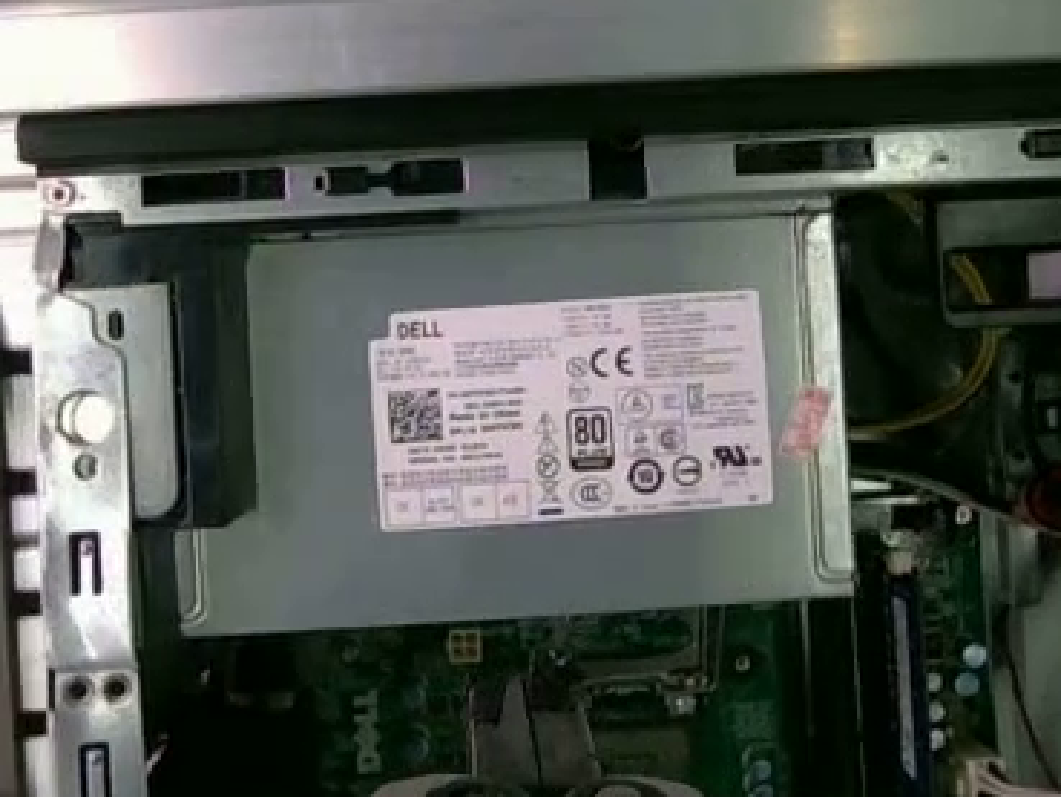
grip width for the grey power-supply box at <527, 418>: 8 cm
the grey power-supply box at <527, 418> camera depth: 22 cm
